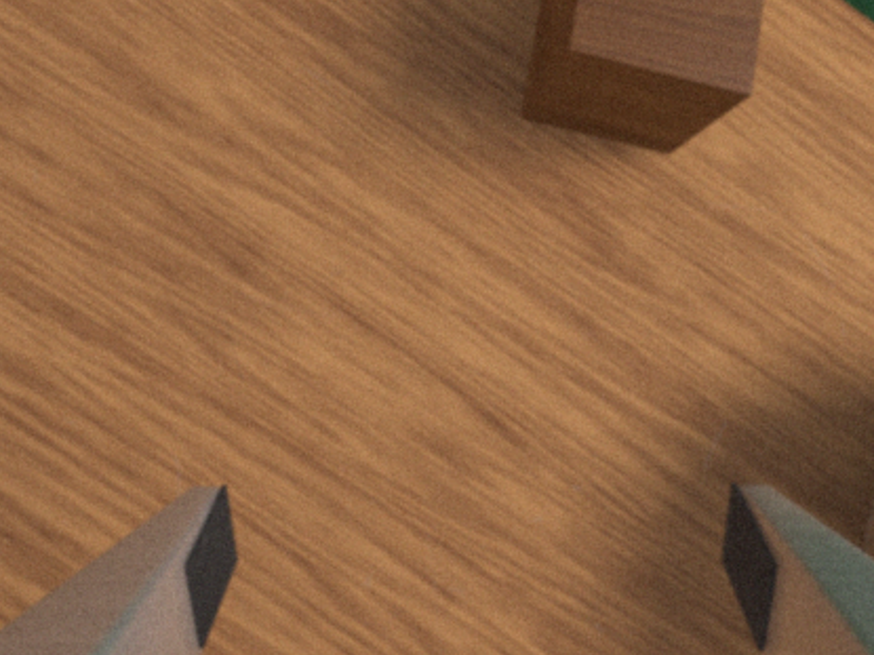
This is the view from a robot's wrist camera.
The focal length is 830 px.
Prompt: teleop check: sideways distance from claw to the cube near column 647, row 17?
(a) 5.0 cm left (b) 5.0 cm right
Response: (b)

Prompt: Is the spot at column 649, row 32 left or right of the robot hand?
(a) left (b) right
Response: (b)

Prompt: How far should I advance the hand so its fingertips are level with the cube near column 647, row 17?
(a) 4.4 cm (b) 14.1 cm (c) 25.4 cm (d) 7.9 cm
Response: (b)

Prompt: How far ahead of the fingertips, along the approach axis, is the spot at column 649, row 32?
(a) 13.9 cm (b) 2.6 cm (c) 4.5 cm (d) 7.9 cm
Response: (a)

